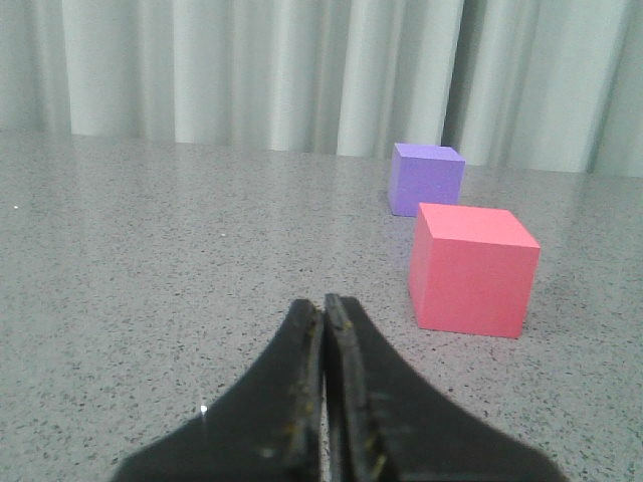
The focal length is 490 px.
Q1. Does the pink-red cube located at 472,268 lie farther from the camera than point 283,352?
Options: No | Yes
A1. Yes

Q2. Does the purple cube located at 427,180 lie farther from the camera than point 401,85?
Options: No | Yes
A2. No

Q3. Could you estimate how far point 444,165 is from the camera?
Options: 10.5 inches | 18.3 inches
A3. 18.3 inches

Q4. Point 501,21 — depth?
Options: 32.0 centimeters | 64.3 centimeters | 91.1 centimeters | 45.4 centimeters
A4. 64.3 centimeters

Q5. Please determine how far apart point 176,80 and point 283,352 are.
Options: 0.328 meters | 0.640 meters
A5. 0.640 meters

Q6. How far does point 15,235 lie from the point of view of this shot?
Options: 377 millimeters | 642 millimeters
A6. 377 millimeters

